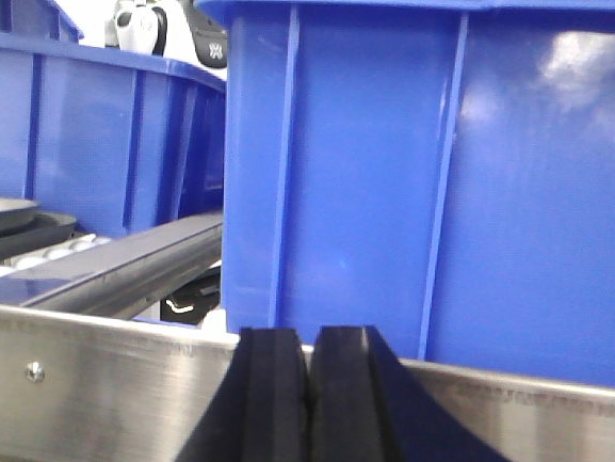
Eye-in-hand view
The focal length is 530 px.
How much more depth does the point at x=532, y=318 have than the point at x=241, y=461?
Options: 0.147 m | 0.079 m | 0.043 m
-> 0.147 m
depth check: the point at x=545, y=20 vs the point at x=164, y=191, which is farther
Options: the point at x=164, y=191 | the point at x=545, y=20
-> the point at x=164, y=191
camera to the point at x=362, y=269 distance pls
Options: 0.124 m | 0.228 m | 0.067 m | 0.419 m
-> 0.228 m
For this image, determine the depth of the point at x=66, y=336.
Options: 1.823 m | 0.894 m | 0.215 m | 0.438 m
-> 0.215 m
I want to know how far the point at x=42, y=324 is from the camera.
Options: 0.343 m | 0.216 m | 0.545 m
-> 0.216 m
